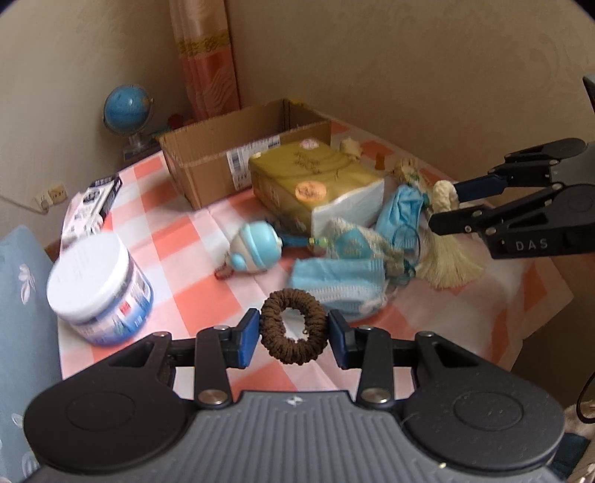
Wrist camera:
Input: I need to know which is nearer the camera, the brown elastic fabric hair scrunchie located at (297, 354) or the pink-and-white checked worktop located at (175, 237).
Output: brown elastic fabric hair scrunchie
Input: Give the depth of pixel (493, 156) relative to the camera. Answer in inches. A rough figure will do. Digits only.
Output: 12
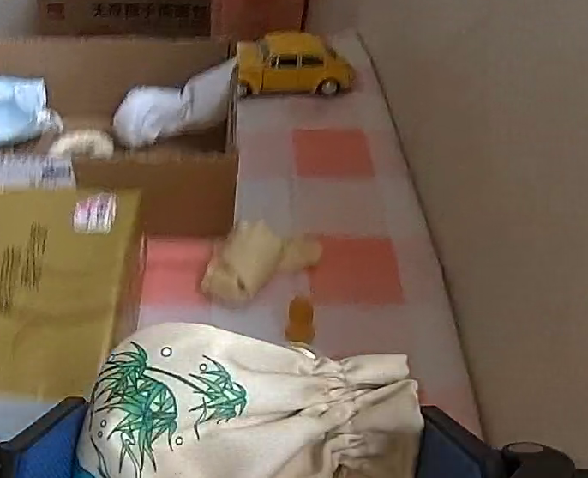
Input: I need to know which is nearer the camera, the beige drawstring pouch located at (242, 450) or pixel (543, 187).
Output: beige drawstring pouch located at (242, 450)
Input: Give the depth of the yellow toy car located at (293, 68) relative to the camera. Answer in inches. A rough figure will do. Digits only.
Output: 20
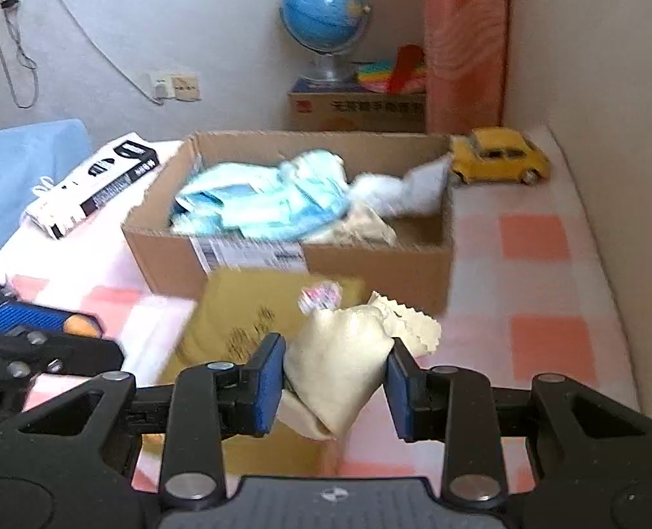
Input: I need to know which is nearer the camera, the cardboard box located at (287, 258) or pixel (183, 126).
Output: cardboard box located at (287, 258)
Input: Give the depth of the globe located at (326, 9) relative to the camera. Answer in inches. A rough figure will do. Digits only.
Output: 38
